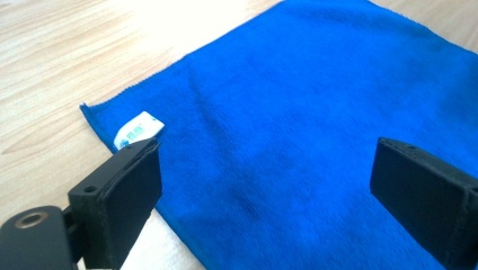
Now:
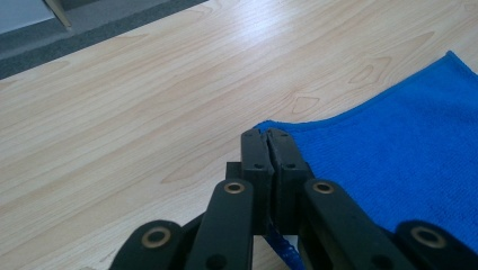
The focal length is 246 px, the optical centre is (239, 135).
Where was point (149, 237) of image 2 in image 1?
on the gripper
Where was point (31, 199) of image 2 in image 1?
out of view
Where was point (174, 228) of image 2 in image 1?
on the gripper
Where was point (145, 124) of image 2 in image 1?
out of view
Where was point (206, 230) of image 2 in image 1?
on the gripper
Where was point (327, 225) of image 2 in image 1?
on the gripper
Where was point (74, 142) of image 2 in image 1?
out of view
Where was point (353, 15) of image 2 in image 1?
out of view
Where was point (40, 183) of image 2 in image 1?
out of view
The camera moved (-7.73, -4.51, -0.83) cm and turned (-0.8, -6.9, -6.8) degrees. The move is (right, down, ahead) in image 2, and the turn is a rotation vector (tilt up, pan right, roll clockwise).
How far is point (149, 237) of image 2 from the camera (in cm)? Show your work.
In image 1: it moves with the camera, so can't triangulate
Depth by eye ≈ 5.8 cm
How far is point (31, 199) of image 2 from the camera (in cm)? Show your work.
In image 1: out of view, so can't triangulate
Depth by eye ≈ 18.4 cm
